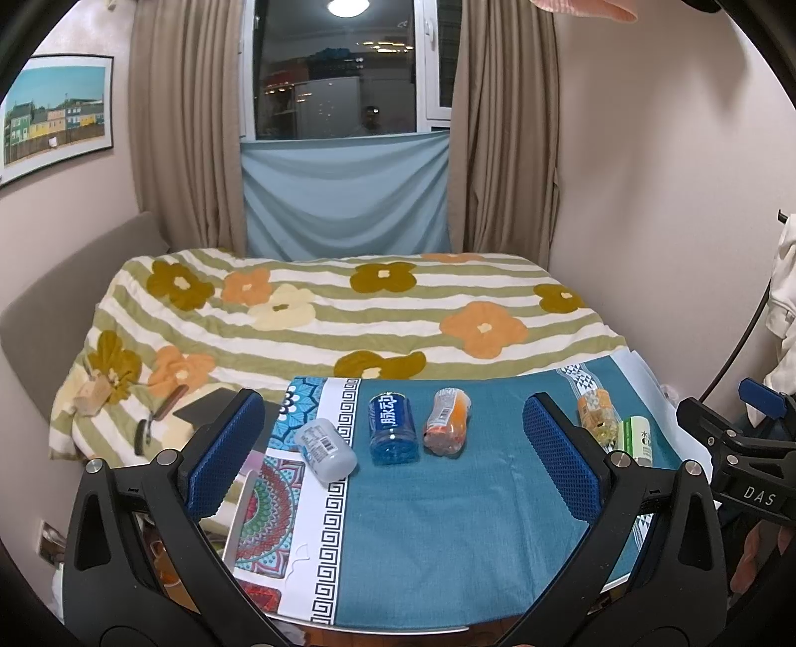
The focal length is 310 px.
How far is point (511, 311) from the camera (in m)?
1.017
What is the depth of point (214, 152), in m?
1.128
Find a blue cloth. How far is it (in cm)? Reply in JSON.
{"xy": [447, 522], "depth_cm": 30.4}
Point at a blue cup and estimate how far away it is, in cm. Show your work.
Pixel: (392, 427)
Edges: (370, 430), (415, 426)
Size in pixels = √((415 - 370)² + (430 - 426)²) = 45 px
Actual size ≈ 5.9 cm
Depth = focal length × actual size / size in pixels = 310 × 5.9 / 45 = 40.6 cm
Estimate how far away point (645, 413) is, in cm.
39.4
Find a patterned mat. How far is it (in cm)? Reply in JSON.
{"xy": [268, 507], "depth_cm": 31.2}
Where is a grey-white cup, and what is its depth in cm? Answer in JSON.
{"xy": [326, 450], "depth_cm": 34.1}
